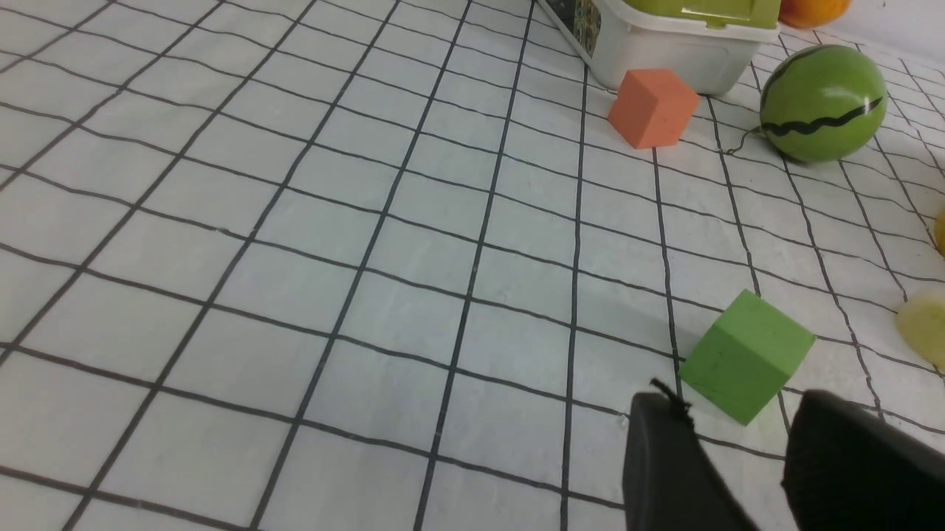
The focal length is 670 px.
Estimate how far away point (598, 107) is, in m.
0.45
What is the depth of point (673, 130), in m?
0.42
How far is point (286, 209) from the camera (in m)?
0.31
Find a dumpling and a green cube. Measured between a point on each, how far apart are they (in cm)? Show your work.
Dumpling: at (926, 325), depth: about 34.4 cm
Green cube: at (745, 354), depth: about 26.9 cm
Gap across the image: about 12.4 cm
Depth gap = 34.4 - 26.9 = 7.5 cm
Total distance = sqrt(gap across the image^2 + depth gap^2) = sqrt(12.4^2 + 7.5^2) = 14.5 cm
